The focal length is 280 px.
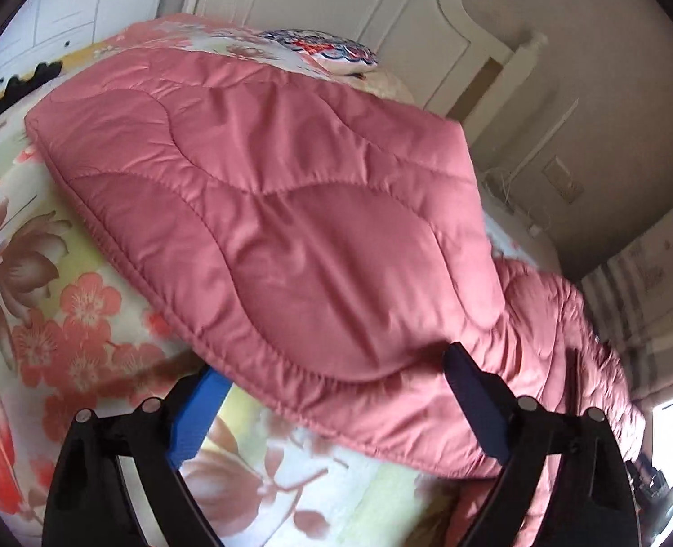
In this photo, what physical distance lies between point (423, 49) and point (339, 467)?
1.208 meters

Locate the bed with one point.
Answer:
(50, 292)

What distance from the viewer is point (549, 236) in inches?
39.02

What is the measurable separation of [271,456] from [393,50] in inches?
48.49

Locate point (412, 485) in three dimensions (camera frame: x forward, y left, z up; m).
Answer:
(0.115, -0.041, -0.116)

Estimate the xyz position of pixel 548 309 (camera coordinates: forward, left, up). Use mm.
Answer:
(205, -201, -35)

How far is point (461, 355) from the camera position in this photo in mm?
95

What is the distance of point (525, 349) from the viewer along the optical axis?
6.27 inches

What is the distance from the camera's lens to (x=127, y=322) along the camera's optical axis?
9.0 centimetres

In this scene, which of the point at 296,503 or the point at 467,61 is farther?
the point at 467,61

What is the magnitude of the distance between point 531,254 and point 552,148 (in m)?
0.480

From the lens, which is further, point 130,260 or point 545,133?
point 545,133

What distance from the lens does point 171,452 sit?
0.165 feet

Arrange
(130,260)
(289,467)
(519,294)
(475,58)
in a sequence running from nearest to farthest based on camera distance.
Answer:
(130,260), (289,467), (519,294), (475,58)

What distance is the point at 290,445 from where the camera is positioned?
0.347 feet

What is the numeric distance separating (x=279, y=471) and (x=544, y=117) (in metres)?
1.231

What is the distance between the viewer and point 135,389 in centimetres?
8.3

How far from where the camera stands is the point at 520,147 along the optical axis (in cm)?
84.1

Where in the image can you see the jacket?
(270, 229)
